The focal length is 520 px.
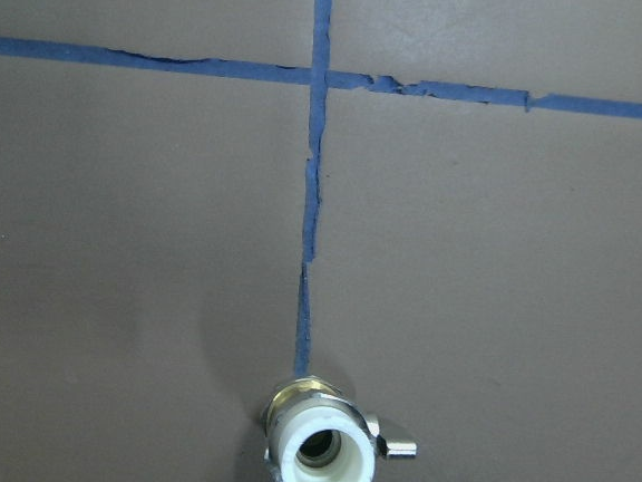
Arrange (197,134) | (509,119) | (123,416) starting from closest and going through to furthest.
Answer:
(123,416)
(197,134)
(509,119)

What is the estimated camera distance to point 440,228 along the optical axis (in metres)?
0.293

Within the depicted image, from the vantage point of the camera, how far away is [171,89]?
28.4 cm

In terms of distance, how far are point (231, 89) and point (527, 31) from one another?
18.2cm

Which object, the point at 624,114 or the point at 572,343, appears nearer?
the point at 572,343

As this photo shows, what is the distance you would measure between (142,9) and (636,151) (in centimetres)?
30.1

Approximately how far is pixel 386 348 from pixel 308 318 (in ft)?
0.150

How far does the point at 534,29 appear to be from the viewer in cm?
31.4

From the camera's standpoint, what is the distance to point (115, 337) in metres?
0.266

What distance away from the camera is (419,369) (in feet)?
0.925

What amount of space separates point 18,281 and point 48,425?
0.073 meters

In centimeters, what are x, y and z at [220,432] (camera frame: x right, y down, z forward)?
(-5.2, 9.8, 26.6)

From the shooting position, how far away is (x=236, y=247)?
0.914 ft

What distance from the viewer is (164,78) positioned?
0.934 feet

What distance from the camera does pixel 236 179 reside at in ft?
0.927

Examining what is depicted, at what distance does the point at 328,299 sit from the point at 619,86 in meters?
0.223

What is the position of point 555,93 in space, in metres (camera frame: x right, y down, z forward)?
(0.142, -0.089, 0.311)

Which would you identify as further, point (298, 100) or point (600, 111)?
point (600, 111)

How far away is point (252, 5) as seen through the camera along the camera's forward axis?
0.968 feet

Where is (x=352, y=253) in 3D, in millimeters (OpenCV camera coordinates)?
(18, 7, 285)

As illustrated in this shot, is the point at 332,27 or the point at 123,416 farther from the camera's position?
the point at 332,27

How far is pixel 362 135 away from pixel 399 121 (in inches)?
0.93

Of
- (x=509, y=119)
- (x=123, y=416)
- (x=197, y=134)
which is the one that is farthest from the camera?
(x=509, y=119)
